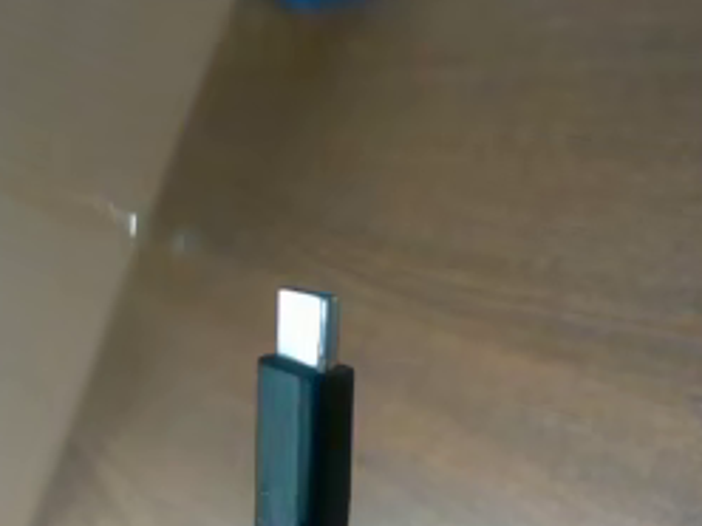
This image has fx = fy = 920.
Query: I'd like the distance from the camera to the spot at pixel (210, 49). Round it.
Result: 89 cm
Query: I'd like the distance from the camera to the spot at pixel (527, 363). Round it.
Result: 45 cm
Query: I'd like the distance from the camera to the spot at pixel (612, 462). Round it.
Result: 40 cm
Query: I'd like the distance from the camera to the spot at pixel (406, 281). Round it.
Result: 55 cm
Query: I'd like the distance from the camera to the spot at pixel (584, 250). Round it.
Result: 45 cm
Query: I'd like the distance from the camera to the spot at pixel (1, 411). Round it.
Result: 83 cm
